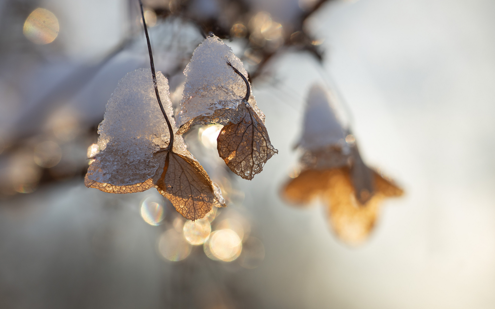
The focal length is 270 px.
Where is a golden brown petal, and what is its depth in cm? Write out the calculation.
Position in the image: (131, 187)
Endpoints: (86, 186), (162, 169)
Span in the image = √((162 − 86)² + (186 − 169)²) = 78 px
Actual span ≈ 1.6 cm
Distance = focal length × actual span ÷ span in the image = 270 × 1.6 ÷ 78 = 5.5 cm
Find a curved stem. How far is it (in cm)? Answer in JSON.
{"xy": [245, 81], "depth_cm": 6.0}
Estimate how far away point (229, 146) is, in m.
0.057
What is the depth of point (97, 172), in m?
0.053
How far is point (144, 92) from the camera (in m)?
0.060
